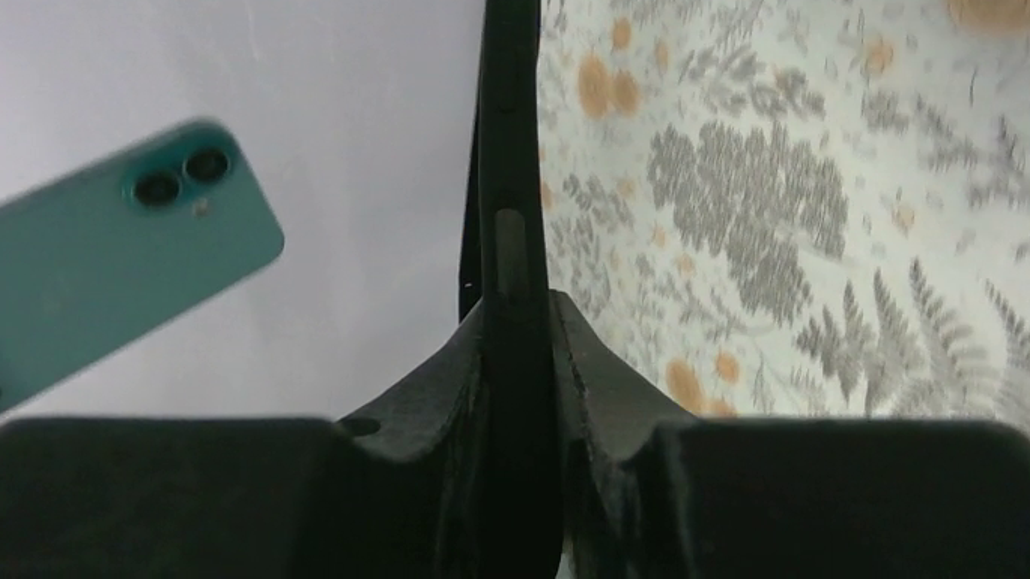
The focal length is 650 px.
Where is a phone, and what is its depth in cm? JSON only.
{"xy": [33, 286], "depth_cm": 21.5}
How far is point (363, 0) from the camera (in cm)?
58.6
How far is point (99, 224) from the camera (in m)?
0.219
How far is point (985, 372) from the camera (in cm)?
24.7
